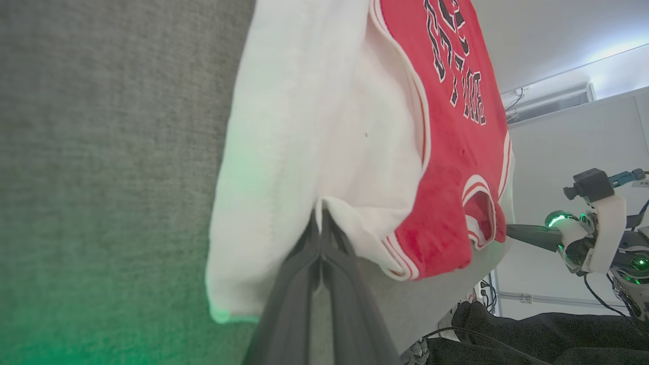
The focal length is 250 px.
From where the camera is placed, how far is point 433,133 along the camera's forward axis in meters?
0.176

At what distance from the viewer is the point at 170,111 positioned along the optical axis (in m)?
0.070

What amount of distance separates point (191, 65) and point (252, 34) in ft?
0.078

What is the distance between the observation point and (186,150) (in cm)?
7.3

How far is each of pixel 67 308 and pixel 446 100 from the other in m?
0.236

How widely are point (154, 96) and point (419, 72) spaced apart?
6.01 inches

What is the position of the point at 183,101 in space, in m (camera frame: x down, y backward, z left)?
(-0.021, -0.073, 0.040)

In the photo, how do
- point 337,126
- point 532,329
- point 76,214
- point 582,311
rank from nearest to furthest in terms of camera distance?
1. point 76,214
2. point 337,126
3. point 532,329
4. point 582,311

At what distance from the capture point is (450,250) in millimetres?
153

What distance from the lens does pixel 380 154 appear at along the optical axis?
0.126m

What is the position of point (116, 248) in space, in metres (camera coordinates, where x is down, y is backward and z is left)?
(0.018, -0.061, 0.051)

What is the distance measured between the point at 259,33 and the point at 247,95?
0.072ft

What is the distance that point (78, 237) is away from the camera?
5.6 centimetres

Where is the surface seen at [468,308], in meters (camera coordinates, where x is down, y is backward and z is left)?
(0.444, -0.808, -0.485)

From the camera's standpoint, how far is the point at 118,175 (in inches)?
2.44

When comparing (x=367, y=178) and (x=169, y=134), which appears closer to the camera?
(x=169, y=134)

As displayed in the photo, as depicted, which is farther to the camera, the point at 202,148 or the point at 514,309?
the point at 514,309

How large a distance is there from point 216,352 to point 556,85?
1.641m

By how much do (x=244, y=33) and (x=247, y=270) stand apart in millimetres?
79

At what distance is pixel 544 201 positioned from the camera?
3.547ft

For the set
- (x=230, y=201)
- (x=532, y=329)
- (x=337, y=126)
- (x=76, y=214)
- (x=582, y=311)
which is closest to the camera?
(x=76, y=214)

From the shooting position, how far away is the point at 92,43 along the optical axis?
0.193 ft

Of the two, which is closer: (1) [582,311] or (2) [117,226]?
(2) [117,226]
